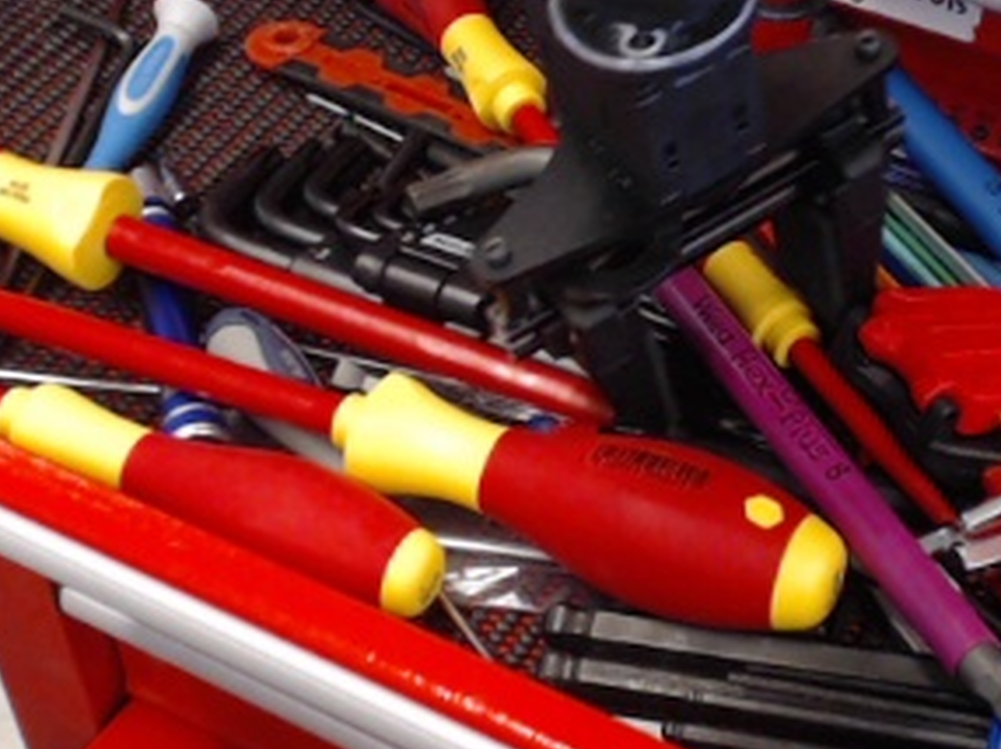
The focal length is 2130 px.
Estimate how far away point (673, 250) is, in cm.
44.7
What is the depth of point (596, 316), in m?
0.43
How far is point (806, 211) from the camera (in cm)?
47.5
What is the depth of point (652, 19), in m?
0.39
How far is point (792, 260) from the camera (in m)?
0.50
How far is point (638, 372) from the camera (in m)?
0.45
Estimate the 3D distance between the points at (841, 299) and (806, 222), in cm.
2.0
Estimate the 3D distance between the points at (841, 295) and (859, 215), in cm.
2.7
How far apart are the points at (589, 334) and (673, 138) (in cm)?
4.6
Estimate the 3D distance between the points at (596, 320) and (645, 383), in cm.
2.8
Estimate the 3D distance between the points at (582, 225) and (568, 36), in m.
0.05
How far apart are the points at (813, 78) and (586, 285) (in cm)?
6.5
